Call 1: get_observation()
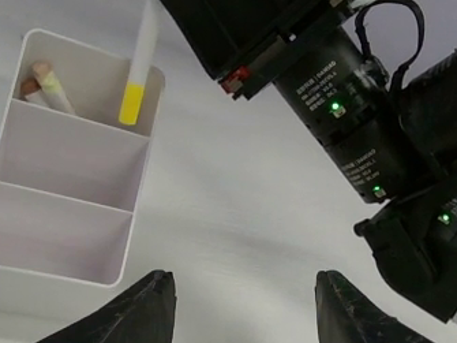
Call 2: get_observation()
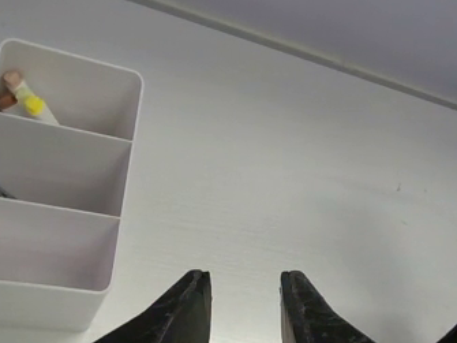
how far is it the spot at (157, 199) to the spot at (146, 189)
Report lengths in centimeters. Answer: 1.3
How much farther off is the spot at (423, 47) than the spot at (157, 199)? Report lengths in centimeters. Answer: 29.6
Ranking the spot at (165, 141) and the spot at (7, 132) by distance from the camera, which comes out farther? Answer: spot at (165, 141)
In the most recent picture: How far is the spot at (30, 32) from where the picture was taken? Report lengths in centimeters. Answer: 56.0
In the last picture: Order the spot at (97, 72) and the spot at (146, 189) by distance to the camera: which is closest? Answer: spot at (97, 72)
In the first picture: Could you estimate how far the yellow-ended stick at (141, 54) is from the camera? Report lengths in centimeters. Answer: 36.4
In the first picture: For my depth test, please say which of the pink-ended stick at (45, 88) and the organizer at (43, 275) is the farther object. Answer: pink-ended stick
